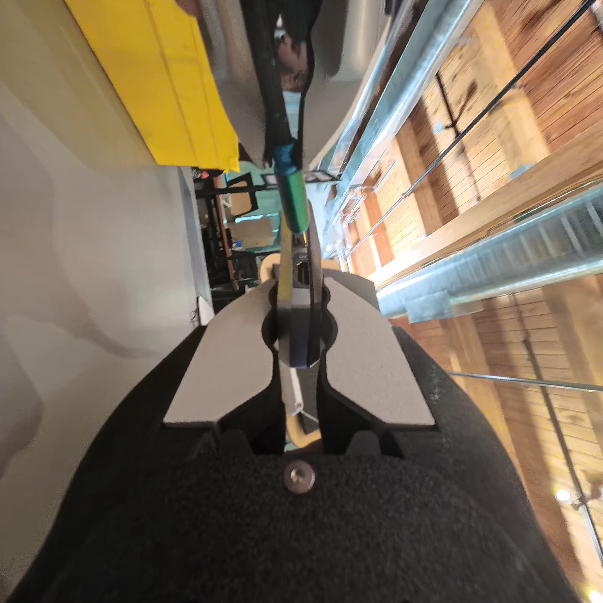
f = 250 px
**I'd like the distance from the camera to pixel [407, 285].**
9.8 ft.

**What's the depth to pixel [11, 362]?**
Maybe 0.3 ft.

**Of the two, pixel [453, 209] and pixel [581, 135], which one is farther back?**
That's pixel [453, 209].

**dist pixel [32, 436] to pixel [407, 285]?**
Best guess: 10.5 ft.

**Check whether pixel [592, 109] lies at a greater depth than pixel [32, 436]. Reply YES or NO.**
YES

